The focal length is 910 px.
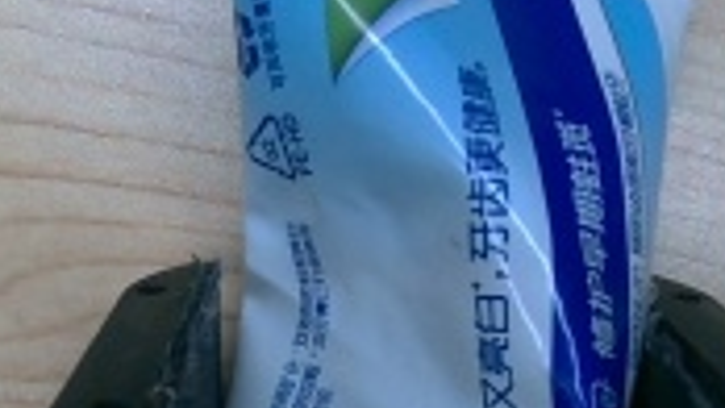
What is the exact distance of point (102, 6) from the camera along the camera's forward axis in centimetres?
11.7

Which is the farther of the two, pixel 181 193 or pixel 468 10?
pixel 181 193

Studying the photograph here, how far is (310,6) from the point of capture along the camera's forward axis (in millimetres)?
72

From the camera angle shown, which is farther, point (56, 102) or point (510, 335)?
point (56, 102)

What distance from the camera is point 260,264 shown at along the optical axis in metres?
0.08

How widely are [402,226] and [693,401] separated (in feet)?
0.09

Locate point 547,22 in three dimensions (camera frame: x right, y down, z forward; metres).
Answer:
(0.017, -0.016, 0.086)

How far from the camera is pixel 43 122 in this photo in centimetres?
11.3

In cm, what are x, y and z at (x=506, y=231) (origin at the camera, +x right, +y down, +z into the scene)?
(1.2, 0.2, 7.5)

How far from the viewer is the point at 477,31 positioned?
0.08 meters

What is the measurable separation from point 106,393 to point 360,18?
0.04 meters

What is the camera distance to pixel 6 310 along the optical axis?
109 mm

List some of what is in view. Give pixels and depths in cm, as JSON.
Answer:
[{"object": "blue-white toothpaste tube", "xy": [435, 393], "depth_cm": 7.0}]

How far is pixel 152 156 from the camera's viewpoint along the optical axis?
113 millimetres

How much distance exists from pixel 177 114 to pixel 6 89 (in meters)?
0.02

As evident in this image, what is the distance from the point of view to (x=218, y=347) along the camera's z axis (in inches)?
3.72
